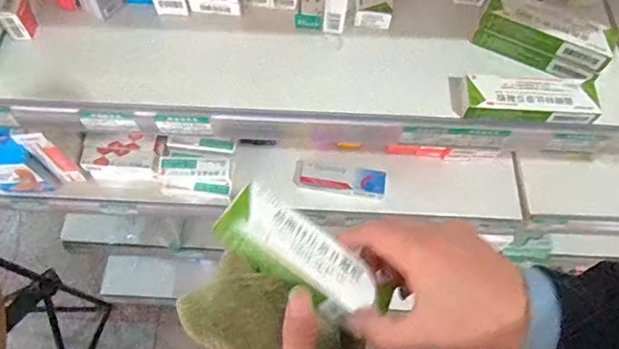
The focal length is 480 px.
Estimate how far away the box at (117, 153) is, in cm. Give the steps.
Opposite edges: (81, 151), (164, 150)
True size ≈ 13.5 cm
Size in the image = √((164 - 81)² + (151 - 150)²) = 83 px
Distance = focal length × true size / size in the image = 480 × 13.5 / 83 = 78.1 cm
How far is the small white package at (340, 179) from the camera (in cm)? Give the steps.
Opposite edges: (294, 172), (386, 185)
True size ≈ 15.2 cm
Size in the image = √((386 - 294)² + (185 - 172)²) = 93 px
Distance = focal length × true size / size in the image = 480 × 15.2 / 93 = 78.5 cm
